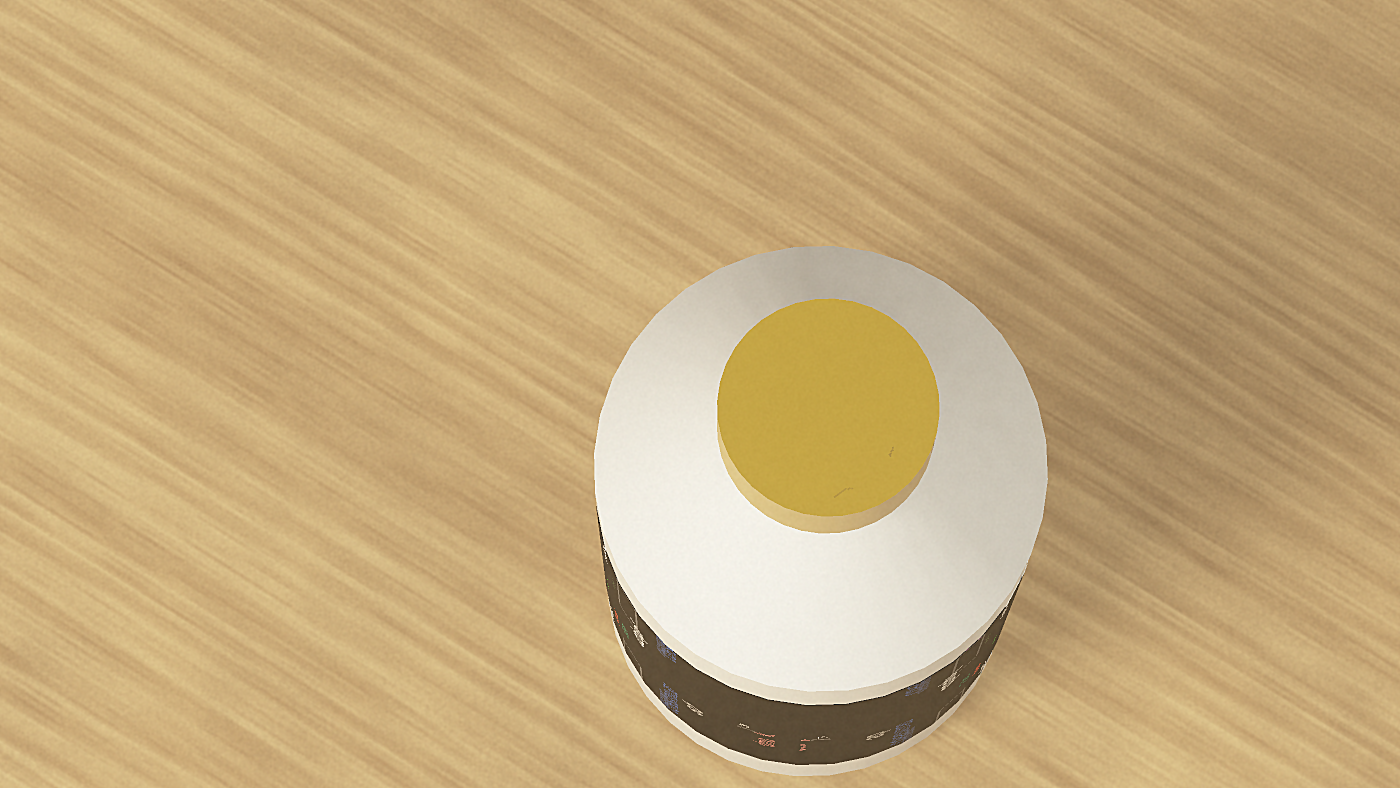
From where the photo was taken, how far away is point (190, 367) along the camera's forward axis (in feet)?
2.553

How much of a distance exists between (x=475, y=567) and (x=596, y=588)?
0.020m

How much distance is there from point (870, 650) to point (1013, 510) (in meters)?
0.029

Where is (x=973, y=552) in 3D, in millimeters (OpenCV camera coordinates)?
(38, 22, 664)

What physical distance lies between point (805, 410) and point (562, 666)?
0.144m

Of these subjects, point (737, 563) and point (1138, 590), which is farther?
point (1138, 590)

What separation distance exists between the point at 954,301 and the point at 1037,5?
12.5cm

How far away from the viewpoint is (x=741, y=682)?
2.217 ft

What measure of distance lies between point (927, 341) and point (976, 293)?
11.9 centimetres

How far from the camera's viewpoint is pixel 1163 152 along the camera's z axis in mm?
786

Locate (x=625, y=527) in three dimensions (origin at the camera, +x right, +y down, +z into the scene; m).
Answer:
(-0.011, 0.019, 0.670)

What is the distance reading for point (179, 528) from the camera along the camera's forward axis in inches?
30.42

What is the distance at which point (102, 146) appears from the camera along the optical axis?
2.579 feet

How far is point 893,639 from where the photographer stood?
2.181 ft

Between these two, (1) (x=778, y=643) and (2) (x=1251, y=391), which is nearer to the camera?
(1) (x=778, y=643)

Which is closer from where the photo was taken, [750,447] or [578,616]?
[750,447]

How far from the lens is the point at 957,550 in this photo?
2.169 ft

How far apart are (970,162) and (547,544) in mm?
95

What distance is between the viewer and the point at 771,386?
2.085 ft

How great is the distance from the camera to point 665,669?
2.328ft

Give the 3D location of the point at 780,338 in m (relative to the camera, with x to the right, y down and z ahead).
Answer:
(0.011, -0.007, 0.637)
